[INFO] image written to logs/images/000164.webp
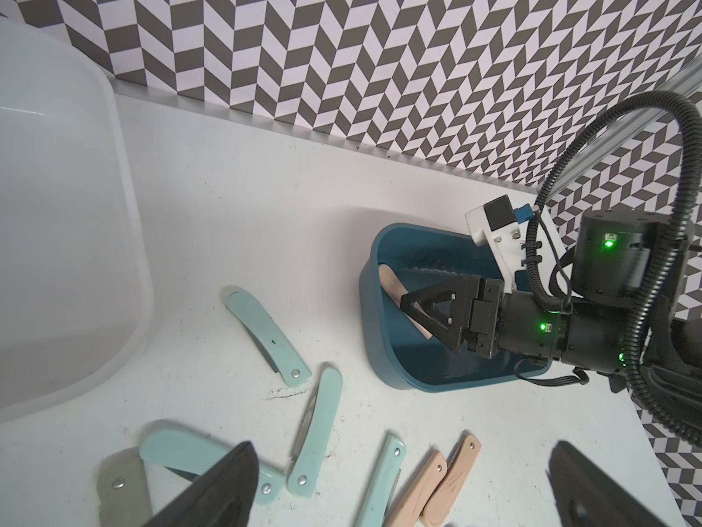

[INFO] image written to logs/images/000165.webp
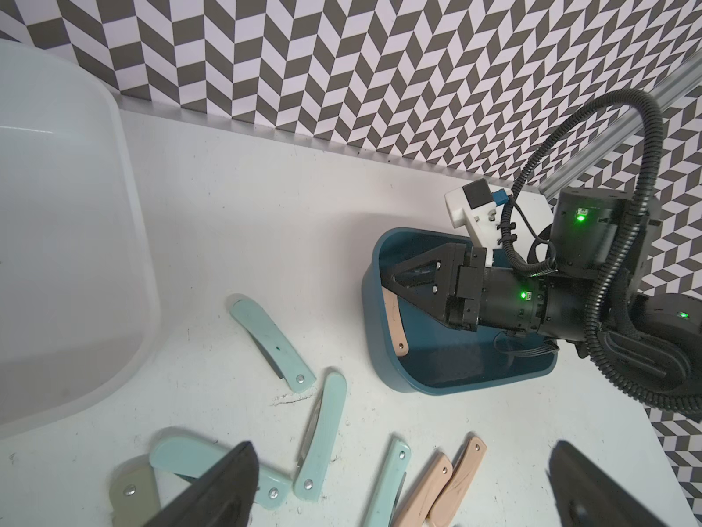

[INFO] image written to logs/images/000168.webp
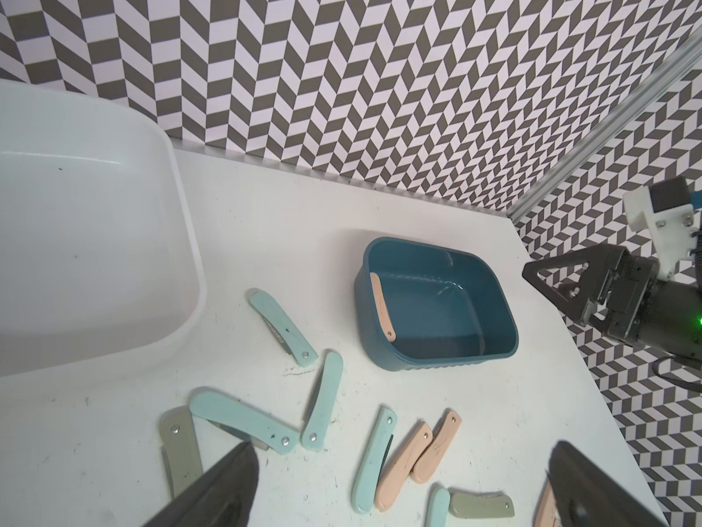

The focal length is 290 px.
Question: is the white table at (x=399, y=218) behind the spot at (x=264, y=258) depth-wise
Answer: yes

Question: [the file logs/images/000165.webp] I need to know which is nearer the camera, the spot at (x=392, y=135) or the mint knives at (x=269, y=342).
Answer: mint knives at (x=269, y=342)

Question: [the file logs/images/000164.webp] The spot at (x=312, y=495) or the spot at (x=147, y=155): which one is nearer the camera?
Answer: spot at (x=312, y=495)

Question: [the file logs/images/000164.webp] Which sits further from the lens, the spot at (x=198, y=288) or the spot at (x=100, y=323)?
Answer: spot at (x=198, y=288)

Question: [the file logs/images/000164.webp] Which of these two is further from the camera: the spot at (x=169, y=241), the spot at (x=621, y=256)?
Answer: spot at (x=169, y=241)

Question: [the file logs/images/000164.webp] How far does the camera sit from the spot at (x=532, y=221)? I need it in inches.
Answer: 10.1

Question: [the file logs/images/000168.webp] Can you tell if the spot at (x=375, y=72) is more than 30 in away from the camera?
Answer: no

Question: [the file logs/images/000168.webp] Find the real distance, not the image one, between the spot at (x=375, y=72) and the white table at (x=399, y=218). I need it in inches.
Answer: 8.6

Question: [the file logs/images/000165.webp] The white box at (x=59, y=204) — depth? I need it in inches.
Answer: 10.5

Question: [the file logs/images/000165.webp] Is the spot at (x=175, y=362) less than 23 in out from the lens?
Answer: yes

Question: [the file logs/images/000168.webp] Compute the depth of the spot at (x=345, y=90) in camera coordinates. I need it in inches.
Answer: 17.0

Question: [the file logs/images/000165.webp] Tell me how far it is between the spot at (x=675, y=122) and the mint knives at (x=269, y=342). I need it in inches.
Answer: 30.2

